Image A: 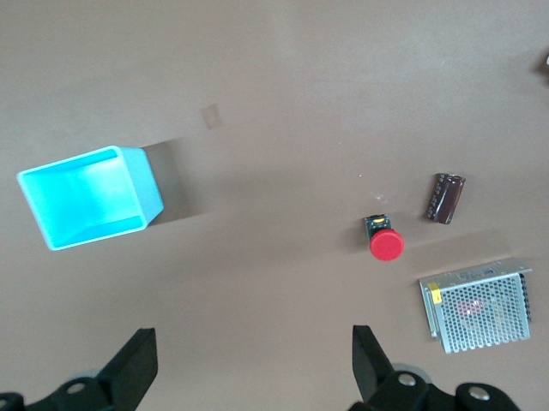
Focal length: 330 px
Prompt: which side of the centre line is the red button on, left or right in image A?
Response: right

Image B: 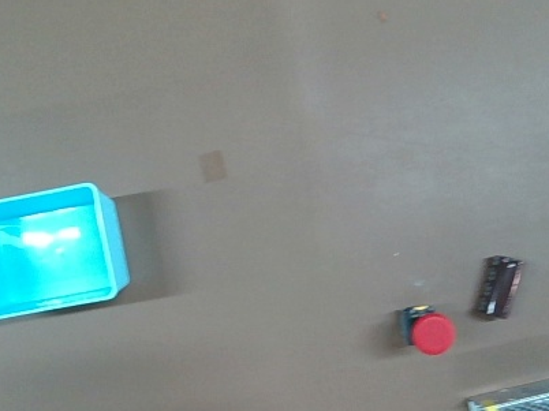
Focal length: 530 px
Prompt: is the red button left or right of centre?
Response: right

